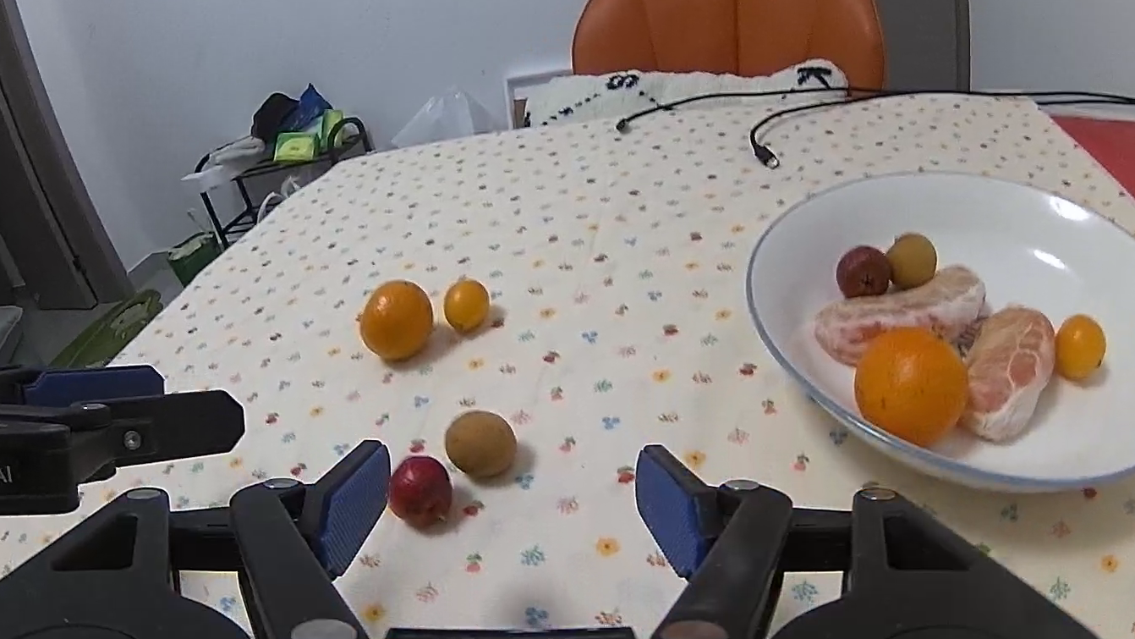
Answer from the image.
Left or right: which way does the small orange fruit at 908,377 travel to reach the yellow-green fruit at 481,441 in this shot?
left
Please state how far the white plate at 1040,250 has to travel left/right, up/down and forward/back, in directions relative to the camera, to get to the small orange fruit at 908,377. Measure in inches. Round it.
5in to the left / 2in down / 2in back
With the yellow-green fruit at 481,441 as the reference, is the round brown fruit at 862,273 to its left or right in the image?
right
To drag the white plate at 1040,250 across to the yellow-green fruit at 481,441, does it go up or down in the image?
down
